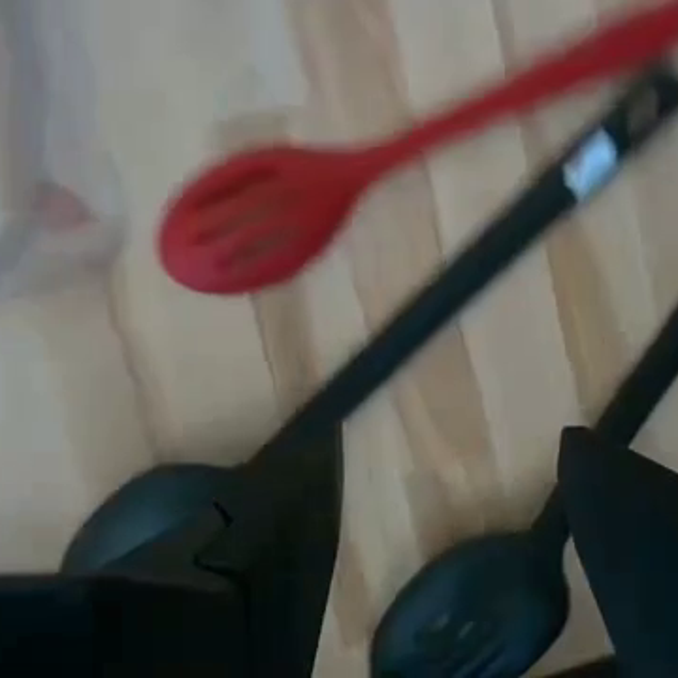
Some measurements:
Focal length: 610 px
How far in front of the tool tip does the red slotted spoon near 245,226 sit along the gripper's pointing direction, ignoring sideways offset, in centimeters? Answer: approx. 15.0 cm
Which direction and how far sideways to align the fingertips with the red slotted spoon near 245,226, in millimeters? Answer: 72 mm to the left
